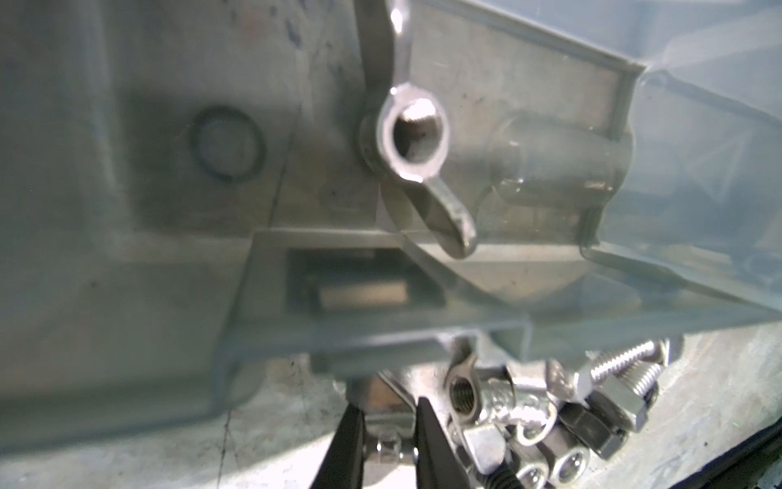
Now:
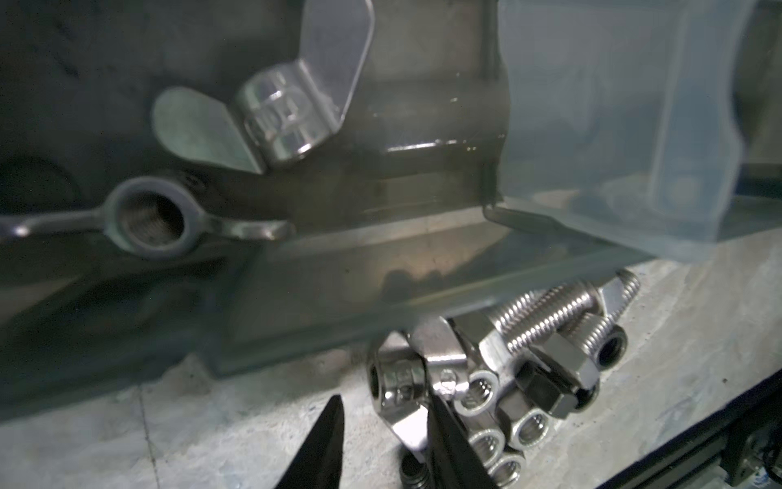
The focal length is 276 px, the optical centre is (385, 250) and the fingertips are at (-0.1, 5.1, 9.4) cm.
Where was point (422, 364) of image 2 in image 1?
[510, 386]
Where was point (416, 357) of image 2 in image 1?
[505, 378]
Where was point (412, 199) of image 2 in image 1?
[524, 227]
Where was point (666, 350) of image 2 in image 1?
[671, 408]
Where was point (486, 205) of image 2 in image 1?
[582, 246]
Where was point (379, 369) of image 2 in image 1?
[475, 384]
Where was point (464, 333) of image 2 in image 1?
[555, 362]
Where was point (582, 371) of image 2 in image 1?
[637, 414]
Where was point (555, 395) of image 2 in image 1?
[605, 434]
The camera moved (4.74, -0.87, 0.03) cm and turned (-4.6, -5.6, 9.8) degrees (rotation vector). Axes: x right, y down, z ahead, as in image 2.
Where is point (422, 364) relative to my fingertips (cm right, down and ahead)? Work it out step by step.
Same point in image 1: (510, 386)
Lens distortion: small
Corrected for the turn = (510, 386) rotated by (4.6, 5.6, -9.8) degrees = (560, 340)
Shift in x = 560 − 422 = 138 px
Pixels from centre = 560 − 385 = 175 px
Depth = (focal length × move right − pixels from centre × move ahead) / shift = (276 × 4.74 − 175 × 0.03) / 138 = (1308.24 − 5.25) / 138 = 1302.99 / 138 = 9.4 cm
Right of the camera ≈ 1.3 cm
Down from the camera ≈ 3.7 cm
Offset = (right, down, depth) − fingertips = (1.3, 3.7, 9.4) − (-0.1, 5.1, 9.4) = (1.4, -1.4, 0.0) cm
Would the fingertips close on that exact spot? maybe
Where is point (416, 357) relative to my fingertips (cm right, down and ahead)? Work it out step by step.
Same point in image 1: (505, 378)
Lens distortion: small
Corrected for the turn = (505, 378) rotated by (4.6, 5.6, -9.8) degrees = (553, 333)
Shift in x = 553 − 416 = 137 px
Pixels from centre = 553 − 385 = 168 px
Depth = (focal length × move right − pixels from centre × move ahead) / shift = (276 × 4.74 − 168 × 0.03) / 137 = (1308.24 − 5.04) / 137 = 1303.2 / 137 = 9.5 cm
Right of the camera ≈ 1.1 cm
Down from the camera ≈ 3.4 cm
Offset = (right, down, depth) − fingertips = (1.1, 3.4, 9.5) − (-0.1, 5.1, 9.4) = (1.2, -1.7, 0.1) cm
Would the fingertips close on that exact spot? maybe
